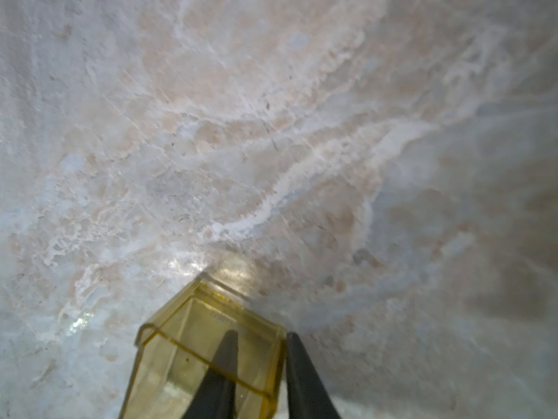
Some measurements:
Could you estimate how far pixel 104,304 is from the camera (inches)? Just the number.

4.6

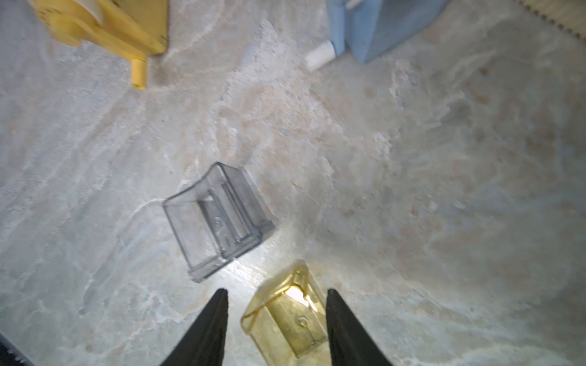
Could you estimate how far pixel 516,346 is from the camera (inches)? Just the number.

5.2

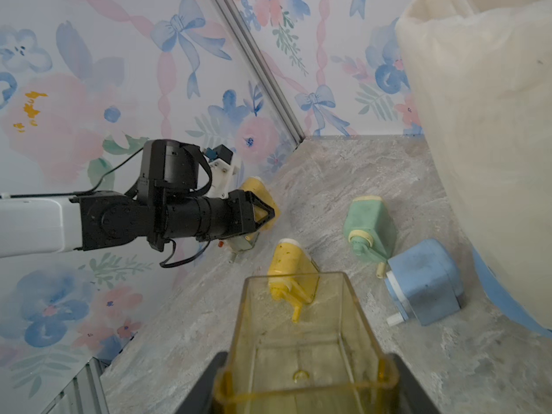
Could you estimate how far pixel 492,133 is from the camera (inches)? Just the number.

5.2

